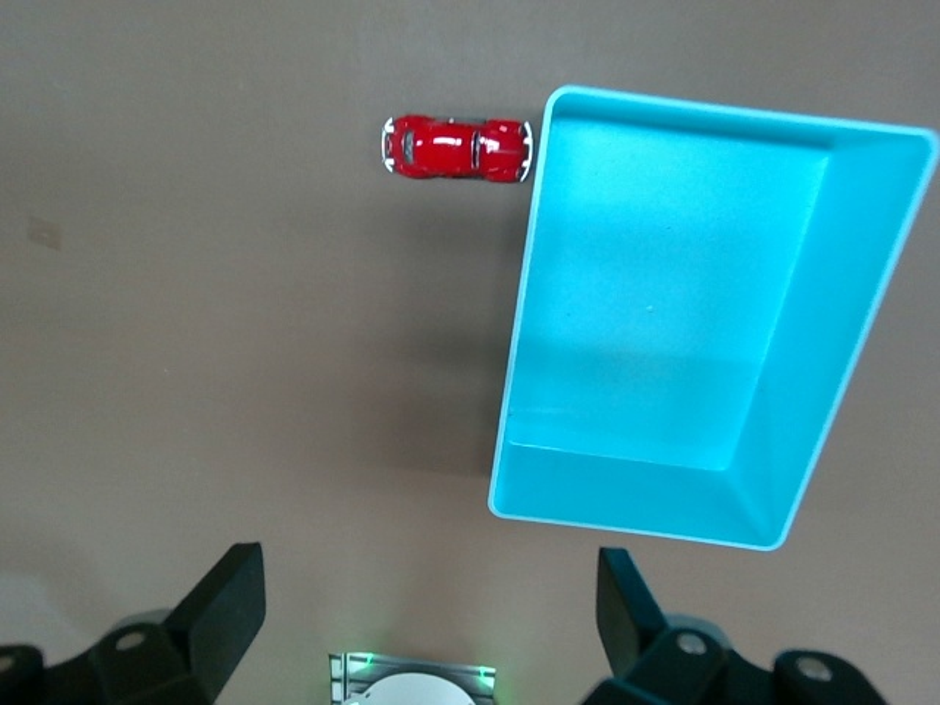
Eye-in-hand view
The planar move that aligns the end effector with the toy is 0in right and 7in up.
Moving straight along its axis, the tool tip reaches the level of the toy after 11in.
